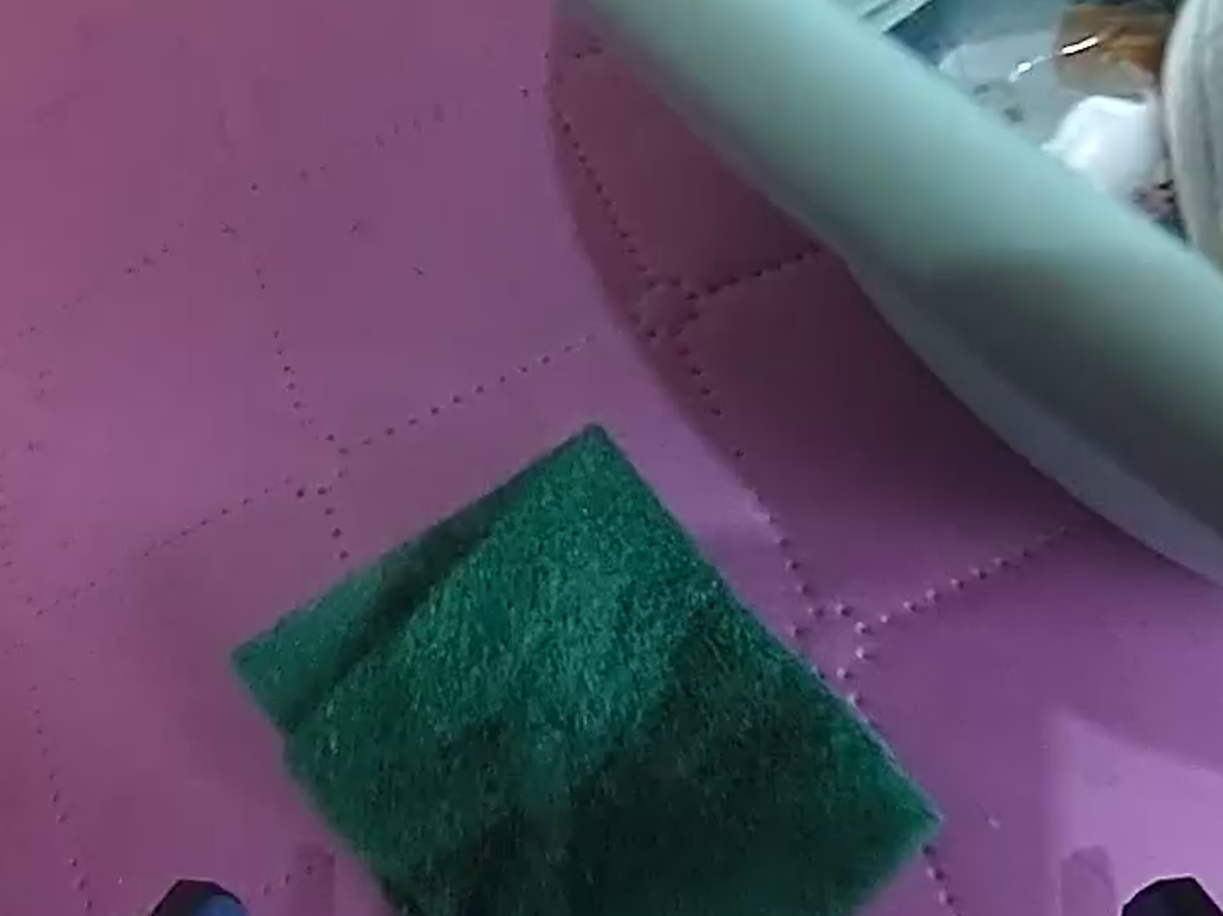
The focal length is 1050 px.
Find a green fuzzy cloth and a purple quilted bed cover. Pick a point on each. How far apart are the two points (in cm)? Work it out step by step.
Green fuzzy cloth: pixel (602, 792), depth ~ 13.3 cm
Purple quilted bed cover: pixel (176, 207), depth ~ 17.3 cm
Offset across the image ~ 13.1 cm
Depth offset = 17.3 - 13.3 = 4.0 cm
Total distance = sqrt(offset across the image**2 + depth offset**2) = sqrt(13.1**2 + 4.0**2) = 13.7 cm
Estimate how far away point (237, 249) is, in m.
0.169
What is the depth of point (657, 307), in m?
0.161
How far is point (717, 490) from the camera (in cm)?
15.2
